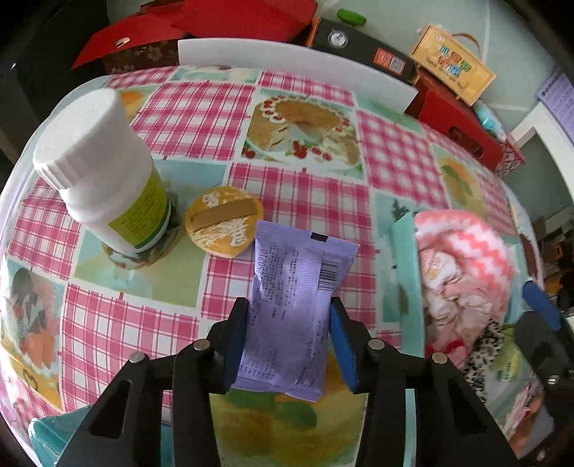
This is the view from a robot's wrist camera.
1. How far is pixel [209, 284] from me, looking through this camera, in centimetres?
I'd estimate 13.7 centimetres.
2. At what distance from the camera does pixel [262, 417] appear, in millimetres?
I'd estimate 113 millimetres.
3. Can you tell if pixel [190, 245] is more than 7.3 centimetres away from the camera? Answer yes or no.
Yes.
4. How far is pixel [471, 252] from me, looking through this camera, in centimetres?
Close to 12.9 centimetres.
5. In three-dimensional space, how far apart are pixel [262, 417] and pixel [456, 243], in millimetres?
Close to 192 millimetres.
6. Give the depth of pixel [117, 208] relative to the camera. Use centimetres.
It's about 8.3 centimetres away.
